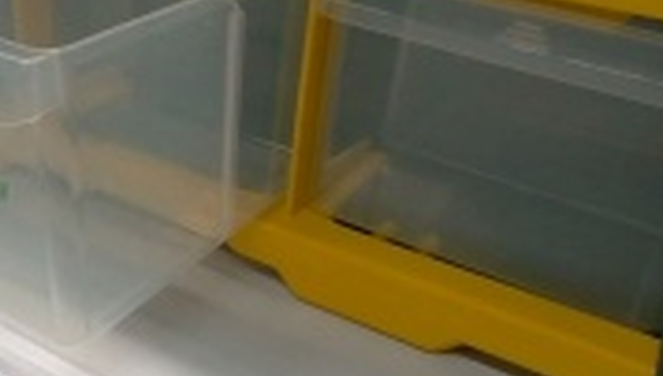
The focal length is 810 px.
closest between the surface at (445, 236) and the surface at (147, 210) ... the surface at (147, 210)
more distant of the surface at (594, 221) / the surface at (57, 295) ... the surface at (594, 221)
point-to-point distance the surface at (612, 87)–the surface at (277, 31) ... 9 centimetres
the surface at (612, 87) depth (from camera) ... 20 centimetres
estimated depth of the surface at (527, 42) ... 21 centimetres
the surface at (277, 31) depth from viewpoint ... 24 centimetres
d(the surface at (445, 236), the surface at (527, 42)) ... 7 centimetres
